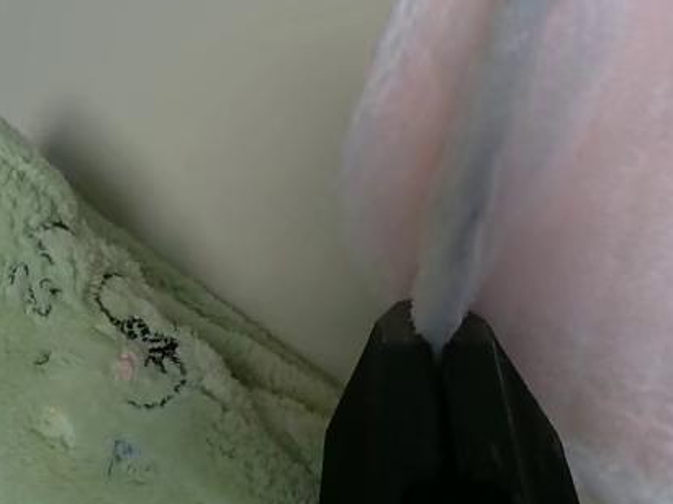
[request] Depth of pixel (572, 370) from the viewer?
(1) 0.077 m
(2) 0.045 m
(3) 0.132 m
[reply] (3)
[request] how far away is pixel (89, 337) from the camera in this shot
(1) 0.140 m
(2) 0.232 m
[reply] (1)
[request] does pixel (591, 256) sit closer to the lens than pixel (23, 54) does
(1) No
(2) Yes
[reply] (2)
[request] What's the range from the camera to pixel (79, 218)?
(1) 0.234 m
(2) 0.146 m
[reply] (2)
[request] From pixel (591, 256), how far is pixel (92, 30)?
(1) 0.120 m
(2) 0.175 m
(3) 0.255 m
(4) 0.371 m
[reply] (2)
[request] Camera-to-pixel (92, 30) range?
(1) 0.216 m
(2) 0.064 m
(3) 0.118 m
[reply] (1)
[request] Less than 0.06 m between the lens and pixel (618, 347)?
(1) Yes
(2) No
[reply] (2)
[request] How far apart, point to point, are pixel (618, 347) and pixel (572, 370)? Answer in m.
[reply] 0.010 m.
